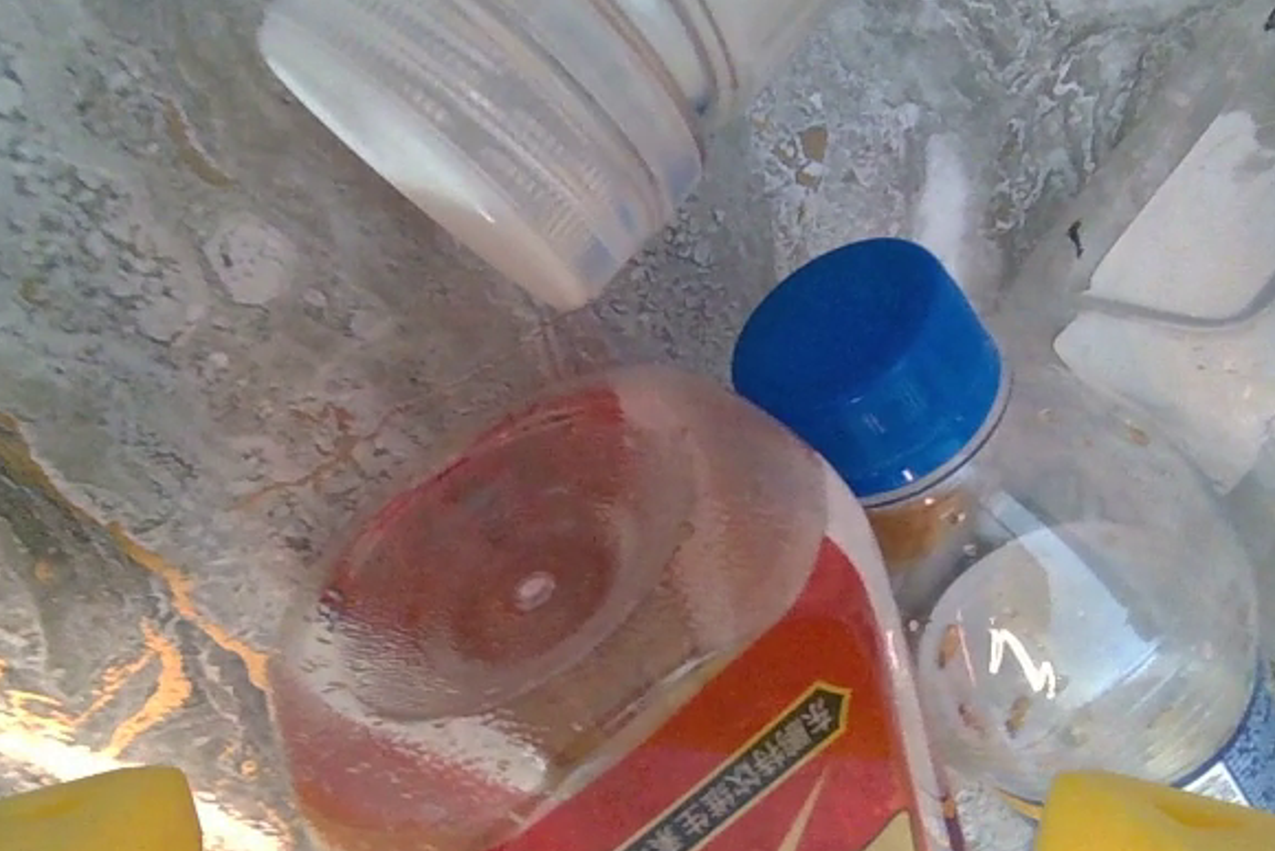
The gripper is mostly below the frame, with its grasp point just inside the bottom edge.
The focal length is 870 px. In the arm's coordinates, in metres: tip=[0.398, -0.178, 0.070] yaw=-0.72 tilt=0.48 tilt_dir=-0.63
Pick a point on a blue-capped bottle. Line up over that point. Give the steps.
Blue-capped bottle: pixel (1071, 570)
Going straight down, the gripper lands at: (607, 809)
Offset right in the picture ~ 0.081 m
Offset up in the picture ~ 0.006 m
Picture right, in the arm's axes = (cos(yaw), sin(yaw)) = (cos(-0.72), sin(-0.72)) = (0.752, -0.659)
Picture up, in the arm's axes = (-sin(yaw), cos(yaw)) = (0.659, 0.752)
Move = offset right * picture right + offset up * picture up = 0.081 * (0.752, -0.659) + 0.006 * (0.659, 0.752) = (0.065, -0.049) m
New position = tip + move = (0.398, -0.178) + (0.065, -0.049) = (0.463, -0.227) m
Distance to move = sqrt(0.065**2 + (-0.049)**2) = 0.081 m
Lined up before moving (within 0.02 m)? 0.081 >= 0.02, so no
